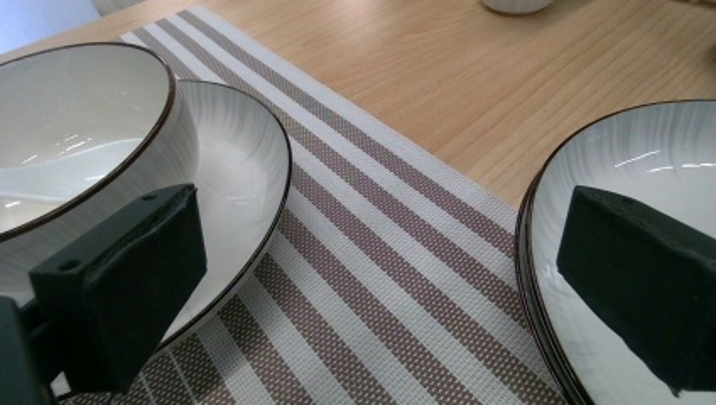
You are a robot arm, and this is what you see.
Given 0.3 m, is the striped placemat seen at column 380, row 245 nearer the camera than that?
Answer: yes
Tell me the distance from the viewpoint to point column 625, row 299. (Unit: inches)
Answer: 3.0 in
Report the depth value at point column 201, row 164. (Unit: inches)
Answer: 8.4 in
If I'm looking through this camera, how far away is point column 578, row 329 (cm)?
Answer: 12.3 cm
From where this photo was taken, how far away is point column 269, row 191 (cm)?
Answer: 18.3 cm
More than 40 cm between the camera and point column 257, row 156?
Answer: no
